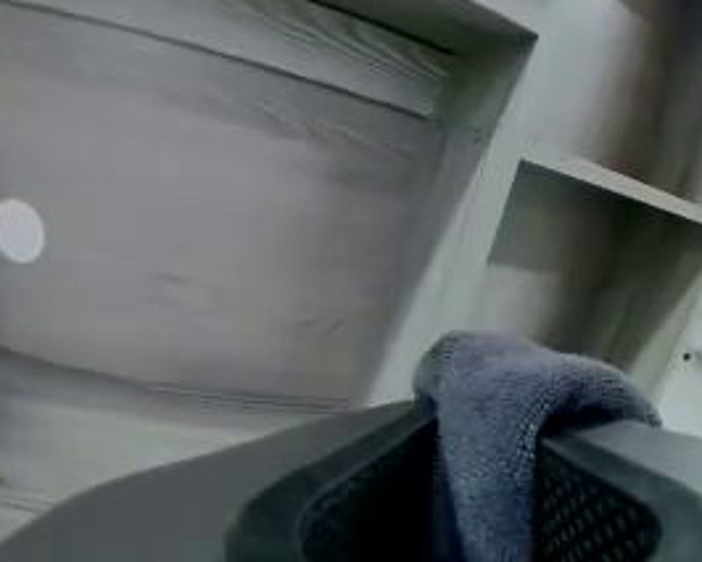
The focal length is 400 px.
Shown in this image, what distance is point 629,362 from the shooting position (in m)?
0.350

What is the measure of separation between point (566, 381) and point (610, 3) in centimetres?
38.9

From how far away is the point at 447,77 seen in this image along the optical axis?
26.6 cm

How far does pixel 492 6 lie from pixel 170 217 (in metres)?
0.258

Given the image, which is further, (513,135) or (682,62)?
(682,62)

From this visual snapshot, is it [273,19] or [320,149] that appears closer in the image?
[273,19]

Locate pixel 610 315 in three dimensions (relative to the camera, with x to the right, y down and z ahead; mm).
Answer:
(277, 48, 375)

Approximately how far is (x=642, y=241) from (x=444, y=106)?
26.3 cm

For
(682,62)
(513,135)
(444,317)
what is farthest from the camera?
(682,62)

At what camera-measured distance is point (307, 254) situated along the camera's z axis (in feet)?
1.054

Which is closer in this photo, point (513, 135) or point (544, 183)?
point (513, 135)

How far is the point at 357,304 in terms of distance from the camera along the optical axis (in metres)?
0.344

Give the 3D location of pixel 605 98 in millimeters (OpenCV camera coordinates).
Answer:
(242, -175, 303)

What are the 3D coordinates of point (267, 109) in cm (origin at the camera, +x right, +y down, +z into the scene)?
(-6.3, -11.8, 27.1)

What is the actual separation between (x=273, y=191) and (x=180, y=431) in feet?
0.650

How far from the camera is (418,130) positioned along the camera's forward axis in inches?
11.40

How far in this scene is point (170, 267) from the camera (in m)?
0.311

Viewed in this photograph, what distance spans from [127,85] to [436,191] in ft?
0.740

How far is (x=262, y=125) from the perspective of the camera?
0.275 metres

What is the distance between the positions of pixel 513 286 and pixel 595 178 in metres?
0.188

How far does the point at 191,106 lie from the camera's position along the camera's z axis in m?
0.264

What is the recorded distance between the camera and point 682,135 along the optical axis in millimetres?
284

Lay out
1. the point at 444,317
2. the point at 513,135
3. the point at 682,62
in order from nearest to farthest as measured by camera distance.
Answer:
1. the point at 513,135
2. the point at 444,317
3. the point at 682,62
